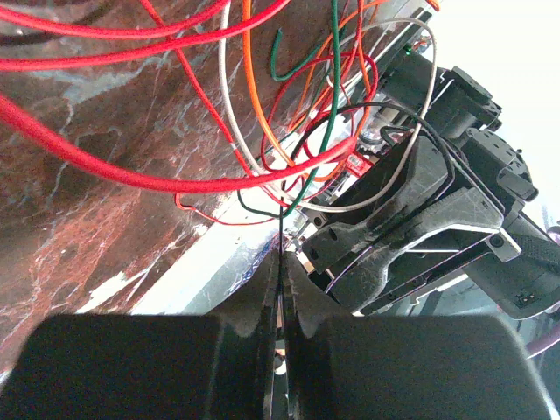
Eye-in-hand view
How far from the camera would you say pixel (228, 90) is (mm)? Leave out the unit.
136
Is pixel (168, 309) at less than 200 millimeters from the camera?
No.
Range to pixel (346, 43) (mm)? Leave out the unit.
229
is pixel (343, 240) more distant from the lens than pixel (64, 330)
Yes.
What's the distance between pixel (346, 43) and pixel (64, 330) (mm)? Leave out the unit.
241
